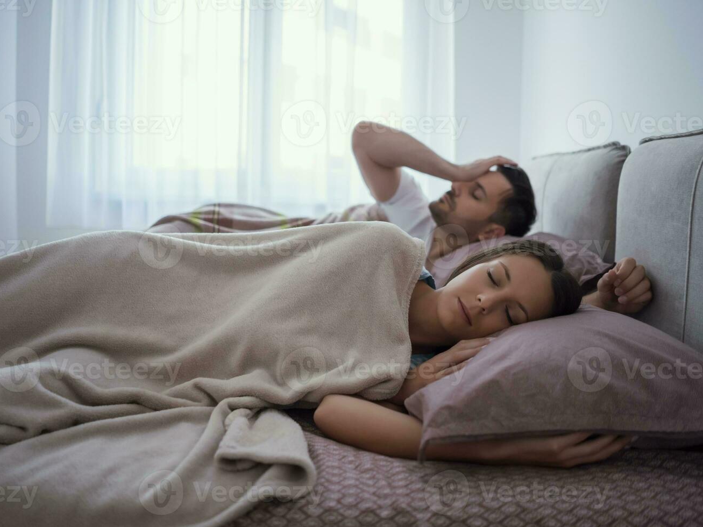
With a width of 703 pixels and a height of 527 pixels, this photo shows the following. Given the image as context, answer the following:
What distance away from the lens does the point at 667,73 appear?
1.59 meters

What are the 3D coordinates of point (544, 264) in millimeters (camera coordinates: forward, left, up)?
(1102, -402, -3)

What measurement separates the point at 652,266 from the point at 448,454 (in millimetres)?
715

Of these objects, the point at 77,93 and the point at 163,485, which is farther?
the point at 77,93

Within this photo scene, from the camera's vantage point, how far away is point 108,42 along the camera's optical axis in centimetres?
277

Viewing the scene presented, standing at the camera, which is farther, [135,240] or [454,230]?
[454,230]

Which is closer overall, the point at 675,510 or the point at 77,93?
the point at 675,510

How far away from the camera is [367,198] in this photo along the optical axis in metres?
3.12

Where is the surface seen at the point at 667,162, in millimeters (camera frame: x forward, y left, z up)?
(1151, -685, 219)

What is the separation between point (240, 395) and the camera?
3.02 feet

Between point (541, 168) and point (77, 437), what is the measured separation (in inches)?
72.2

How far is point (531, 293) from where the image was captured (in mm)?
1060

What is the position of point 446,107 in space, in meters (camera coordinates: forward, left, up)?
(3.12, -0.56, 0.92)

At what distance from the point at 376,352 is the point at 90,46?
8.56 ft

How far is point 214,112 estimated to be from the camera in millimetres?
2866

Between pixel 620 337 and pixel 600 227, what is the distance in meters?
0.74

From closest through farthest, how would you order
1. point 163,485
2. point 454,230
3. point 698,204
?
point 163,485 → point 698,204 → point 454,230

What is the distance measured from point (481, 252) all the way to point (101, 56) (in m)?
2.48

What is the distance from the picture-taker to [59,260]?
1.04 m

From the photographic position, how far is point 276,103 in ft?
9.68

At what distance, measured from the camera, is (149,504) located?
0.67 metres

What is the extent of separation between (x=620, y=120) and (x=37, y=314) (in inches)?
74.1

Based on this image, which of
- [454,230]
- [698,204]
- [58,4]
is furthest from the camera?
[58,4]
